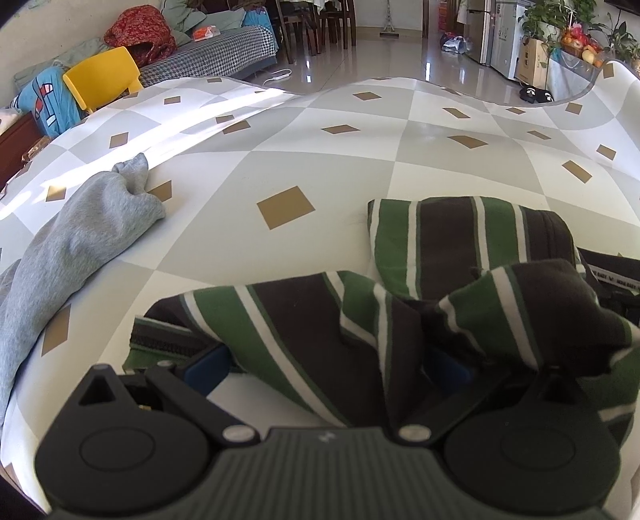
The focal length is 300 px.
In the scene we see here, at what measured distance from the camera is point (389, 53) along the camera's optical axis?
2.19 metres

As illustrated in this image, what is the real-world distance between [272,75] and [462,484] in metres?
2.07

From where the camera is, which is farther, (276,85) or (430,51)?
(430,51)

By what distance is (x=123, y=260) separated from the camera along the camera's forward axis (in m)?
0.23

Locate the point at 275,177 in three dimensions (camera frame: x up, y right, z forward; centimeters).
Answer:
(10.1, -5.2, 29.0)

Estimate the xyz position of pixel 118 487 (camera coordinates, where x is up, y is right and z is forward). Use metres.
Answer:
(-0.040, -0.039, 0.035)

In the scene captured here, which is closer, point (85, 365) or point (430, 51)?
point (85, 365)

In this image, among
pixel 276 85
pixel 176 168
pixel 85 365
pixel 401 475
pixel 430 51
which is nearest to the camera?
pixel 401 475

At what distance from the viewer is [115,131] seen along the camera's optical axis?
48.6cm

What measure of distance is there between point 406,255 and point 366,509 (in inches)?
6.43

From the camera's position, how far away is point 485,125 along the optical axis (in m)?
0.43

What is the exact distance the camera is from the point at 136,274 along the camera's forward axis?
22.3 centimetres

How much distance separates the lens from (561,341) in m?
0.07

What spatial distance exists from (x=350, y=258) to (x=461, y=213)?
8.6 cm

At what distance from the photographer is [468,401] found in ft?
0.23

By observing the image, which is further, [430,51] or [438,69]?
[430,51]

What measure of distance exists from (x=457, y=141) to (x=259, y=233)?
267mm

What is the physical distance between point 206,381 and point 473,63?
3183mm

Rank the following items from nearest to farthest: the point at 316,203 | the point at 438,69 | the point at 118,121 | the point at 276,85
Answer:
the point at 316,203, the point at 118,121, the point at 276,85, the point at 438,69

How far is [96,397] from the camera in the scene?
0.07 meters

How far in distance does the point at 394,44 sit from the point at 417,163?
352.8 centimetres

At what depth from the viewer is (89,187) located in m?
0.24

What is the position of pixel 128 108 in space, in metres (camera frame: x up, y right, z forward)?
(0.413, -0.488, 0.528)
